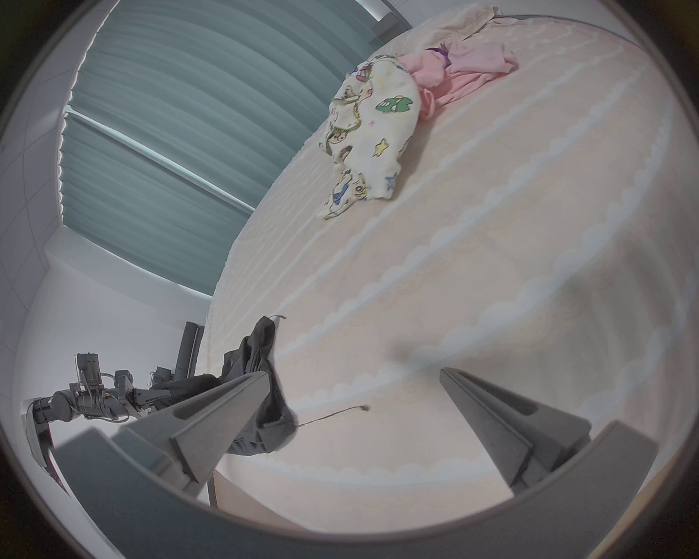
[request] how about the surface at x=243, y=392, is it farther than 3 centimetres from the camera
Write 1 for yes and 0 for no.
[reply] 1
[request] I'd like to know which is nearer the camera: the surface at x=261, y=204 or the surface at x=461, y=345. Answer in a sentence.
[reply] Pretty sure it's the surface at x=461, y=345.
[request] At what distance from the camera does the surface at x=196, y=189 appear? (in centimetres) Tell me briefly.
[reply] Roughly 125.8 centimetres from the viewpoint.
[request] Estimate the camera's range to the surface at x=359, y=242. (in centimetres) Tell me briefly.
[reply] Around 22.3 centimetres.
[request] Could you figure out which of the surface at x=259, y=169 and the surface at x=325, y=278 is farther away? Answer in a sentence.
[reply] The surface at x=259, y=169 is the more distant one.
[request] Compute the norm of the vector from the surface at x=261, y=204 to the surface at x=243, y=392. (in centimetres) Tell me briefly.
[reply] Somewhere around 126.3 centimetres.
